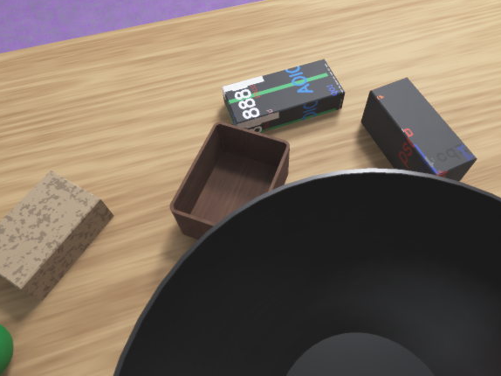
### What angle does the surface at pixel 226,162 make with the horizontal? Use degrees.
0

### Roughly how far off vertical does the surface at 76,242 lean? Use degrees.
0

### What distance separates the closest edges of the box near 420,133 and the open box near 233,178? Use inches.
2.9

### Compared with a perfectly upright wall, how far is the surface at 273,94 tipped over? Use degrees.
90

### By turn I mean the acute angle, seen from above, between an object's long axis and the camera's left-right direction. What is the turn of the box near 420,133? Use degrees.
67

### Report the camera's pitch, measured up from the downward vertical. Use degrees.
29

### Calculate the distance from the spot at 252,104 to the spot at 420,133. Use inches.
4.8

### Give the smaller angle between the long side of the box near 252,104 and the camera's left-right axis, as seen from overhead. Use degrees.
19

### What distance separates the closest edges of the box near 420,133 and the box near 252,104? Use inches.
0.8

